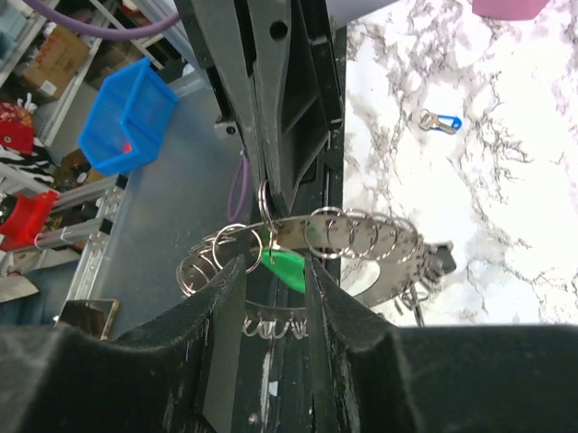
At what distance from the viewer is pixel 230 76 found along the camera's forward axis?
164 millimetres

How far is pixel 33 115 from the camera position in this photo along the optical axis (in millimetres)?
2009

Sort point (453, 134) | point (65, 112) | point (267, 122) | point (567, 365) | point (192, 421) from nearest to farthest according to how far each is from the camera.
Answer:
point (567, 365) < point (192, 421) < point (267, 122) < point (453, 134) < point (65, 112)

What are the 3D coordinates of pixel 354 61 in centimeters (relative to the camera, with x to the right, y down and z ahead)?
(11.4, -27.2, 63.1)

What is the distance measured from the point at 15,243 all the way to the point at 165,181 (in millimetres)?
484

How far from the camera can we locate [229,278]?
116 mm

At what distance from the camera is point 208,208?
25.51 inches

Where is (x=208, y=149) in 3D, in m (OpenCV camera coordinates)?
(-0.162, -0.135, 0.731)

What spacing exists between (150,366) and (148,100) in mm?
874

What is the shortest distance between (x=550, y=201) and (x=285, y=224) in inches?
13.76

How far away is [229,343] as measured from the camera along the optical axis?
0.340 feet

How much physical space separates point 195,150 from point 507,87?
0.559 m

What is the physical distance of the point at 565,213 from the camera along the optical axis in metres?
0.360

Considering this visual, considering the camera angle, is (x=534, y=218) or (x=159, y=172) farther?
(x=159, y=172)

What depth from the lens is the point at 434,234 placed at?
41.9 centimetres

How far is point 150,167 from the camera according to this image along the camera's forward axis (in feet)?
2.687

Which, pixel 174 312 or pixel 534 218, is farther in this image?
pixel 534 218

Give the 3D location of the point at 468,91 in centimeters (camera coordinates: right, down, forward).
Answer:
(24.2, -16.8, 48.2)

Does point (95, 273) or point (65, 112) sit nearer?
point (95, 273)

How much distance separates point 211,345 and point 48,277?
3.551 ft

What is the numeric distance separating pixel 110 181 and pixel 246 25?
78.1cm

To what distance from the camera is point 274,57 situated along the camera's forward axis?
159 millimetres

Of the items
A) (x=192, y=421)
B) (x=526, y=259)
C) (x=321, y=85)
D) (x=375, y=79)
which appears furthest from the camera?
(x=375, y=79)
